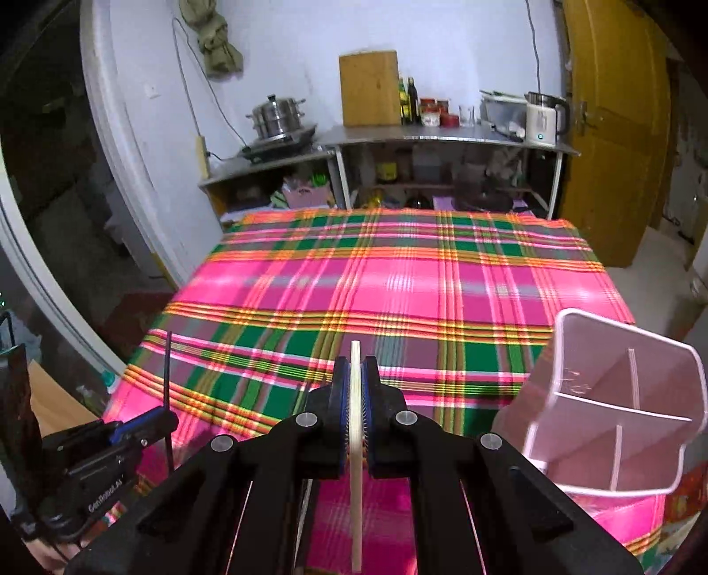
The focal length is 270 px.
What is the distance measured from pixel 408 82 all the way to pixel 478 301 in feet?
4.437

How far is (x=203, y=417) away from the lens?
0.257 metres

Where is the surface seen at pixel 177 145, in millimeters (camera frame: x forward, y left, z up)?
(942, 823, 715)

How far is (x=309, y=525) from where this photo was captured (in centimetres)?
17.0

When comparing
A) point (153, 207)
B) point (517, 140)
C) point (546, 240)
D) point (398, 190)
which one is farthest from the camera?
point (398, 190)

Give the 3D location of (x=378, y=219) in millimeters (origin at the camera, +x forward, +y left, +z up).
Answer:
(493, -50, 145)

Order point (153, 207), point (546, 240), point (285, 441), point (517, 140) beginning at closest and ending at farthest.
point (285, 441) < point (546, 240) < point (517, 140) < point (153, 207)

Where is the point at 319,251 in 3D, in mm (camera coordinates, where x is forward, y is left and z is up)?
(448, 53, 76)

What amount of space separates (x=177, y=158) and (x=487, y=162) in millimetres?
1563

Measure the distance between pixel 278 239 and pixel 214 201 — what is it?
3.432 feet

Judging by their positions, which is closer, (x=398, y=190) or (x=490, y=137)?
(x=490, y=137)

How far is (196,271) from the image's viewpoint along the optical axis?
0.478m

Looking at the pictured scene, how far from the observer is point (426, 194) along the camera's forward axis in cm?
140.0

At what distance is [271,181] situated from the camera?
1.302 m

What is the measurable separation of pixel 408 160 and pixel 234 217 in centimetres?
97.9

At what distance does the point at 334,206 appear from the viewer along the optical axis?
121.1 cm

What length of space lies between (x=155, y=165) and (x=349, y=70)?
1067mm

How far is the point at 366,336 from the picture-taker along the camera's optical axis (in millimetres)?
304

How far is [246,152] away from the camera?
3.523 feet

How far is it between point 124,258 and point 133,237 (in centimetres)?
119.8

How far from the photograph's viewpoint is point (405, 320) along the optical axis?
310 mm

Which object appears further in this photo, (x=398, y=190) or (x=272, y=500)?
(x=398, y=190)

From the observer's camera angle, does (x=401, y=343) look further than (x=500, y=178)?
No
